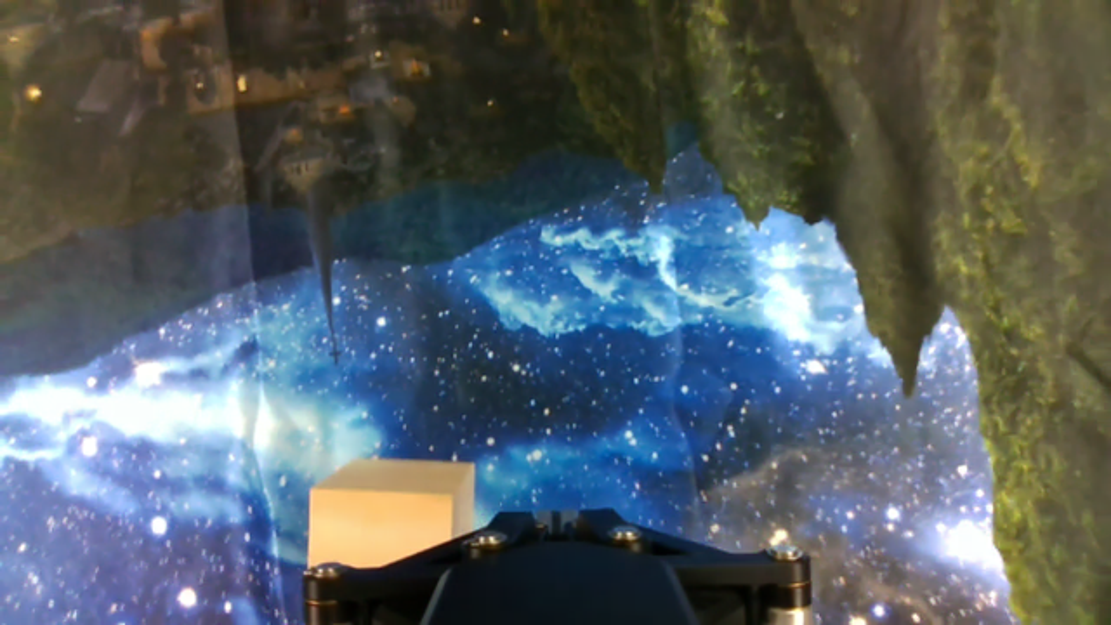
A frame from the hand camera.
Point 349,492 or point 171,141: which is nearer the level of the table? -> point 171,141
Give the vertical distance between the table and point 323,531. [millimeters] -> 60
